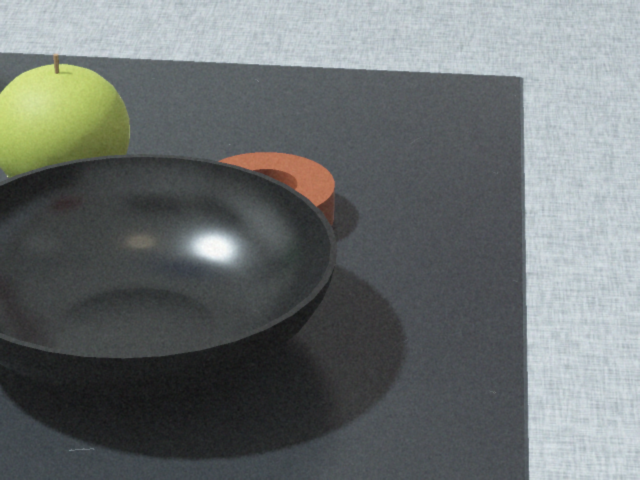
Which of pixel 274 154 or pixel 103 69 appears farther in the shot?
pixel 103 69

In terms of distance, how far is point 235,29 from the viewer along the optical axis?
329.4 cm

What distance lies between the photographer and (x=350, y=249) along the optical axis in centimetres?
98.5

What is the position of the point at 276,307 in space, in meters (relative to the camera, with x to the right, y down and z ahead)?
(-0.020, 0.031, 0.912)

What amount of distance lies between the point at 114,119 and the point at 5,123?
0.054 meters

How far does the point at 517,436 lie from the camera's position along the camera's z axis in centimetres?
84.7

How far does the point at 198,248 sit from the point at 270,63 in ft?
7.345

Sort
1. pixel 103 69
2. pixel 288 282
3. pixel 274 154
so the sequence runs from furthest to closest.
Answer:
pixel 103 69 → pixel 274 154 → pixel 288 282

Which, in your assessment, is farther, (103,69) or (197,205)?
(103,69)

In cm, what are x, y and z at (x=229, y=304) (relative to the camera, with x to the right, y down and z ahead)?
(-4.2, 3.0, 92.8)

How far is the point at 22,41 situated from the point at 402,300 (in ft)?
7.816

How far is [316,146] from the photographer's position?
1083 millimetres

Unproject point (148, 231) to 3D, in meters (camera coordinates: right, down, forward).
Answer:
(-0.083, -0.004, 0.964)

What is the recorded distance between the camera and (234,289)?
93.6cm

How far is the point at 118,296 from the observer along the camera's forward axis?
935mm

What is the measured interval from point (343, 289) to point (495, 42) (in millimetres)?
2353

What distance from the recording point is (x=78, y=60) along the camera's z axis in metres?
1.176

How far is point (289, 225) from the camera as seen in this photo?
93.7 centimetres

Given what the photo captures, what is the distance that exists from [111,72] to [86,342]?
300 millimetres

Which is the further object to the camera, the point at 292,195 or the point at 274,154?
the point at 274,154

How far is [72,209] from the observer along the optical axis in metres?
0.960

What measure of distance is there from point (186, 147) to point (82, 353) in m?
0.286

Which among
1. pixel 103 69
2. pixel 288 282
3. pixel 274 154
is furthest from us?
pixel 103 69
